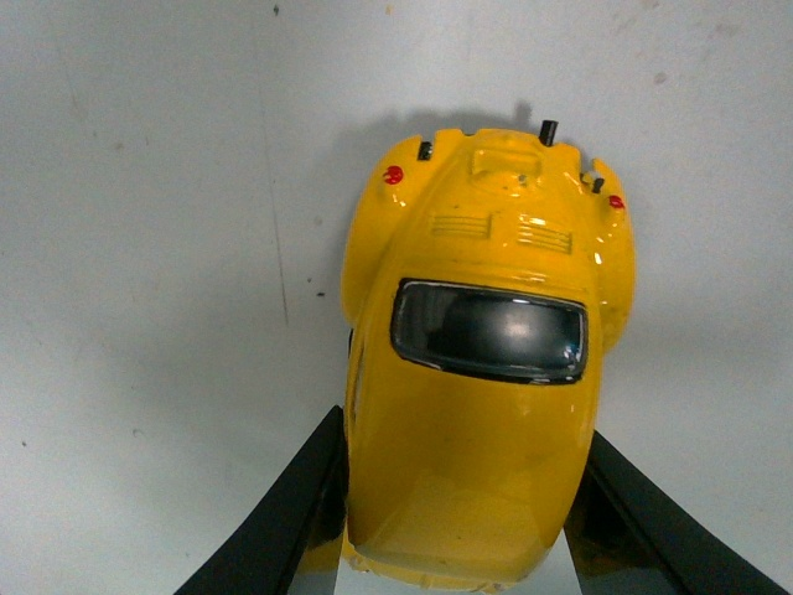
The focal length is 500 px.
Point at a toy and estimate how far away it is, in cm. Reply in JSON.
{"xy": [477, 372], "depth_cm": 6.8}
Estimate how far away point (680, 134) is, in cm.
7.7
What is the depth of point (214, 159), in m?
0.097
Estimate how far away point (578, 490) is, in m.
0.077
